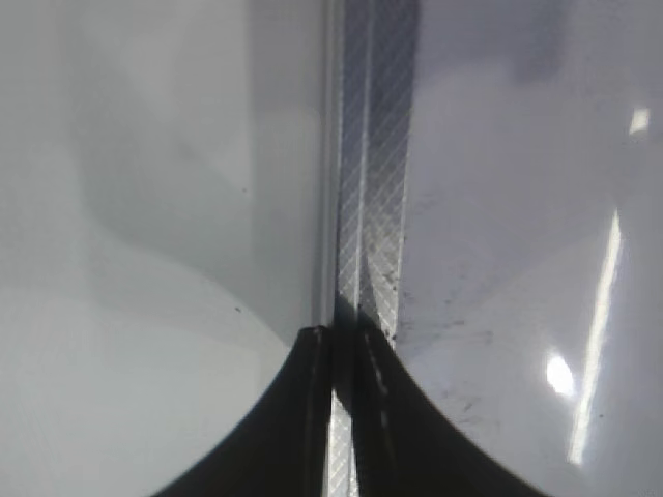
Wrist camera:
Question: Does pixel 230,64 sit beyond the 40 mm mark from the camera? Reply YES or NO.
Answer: YES.

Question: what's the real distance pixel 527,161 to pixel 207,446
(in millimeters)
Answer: 105 mm.

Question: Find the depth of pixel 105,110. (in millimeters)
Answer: 100 mm.

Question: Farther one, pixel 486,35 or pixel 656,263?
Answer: Pixel 656,263.

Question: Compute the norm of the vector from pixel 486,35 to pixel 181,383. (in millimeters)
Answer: 104 mm.

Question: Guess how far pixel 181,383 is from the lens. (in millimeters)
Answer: 125 mm.

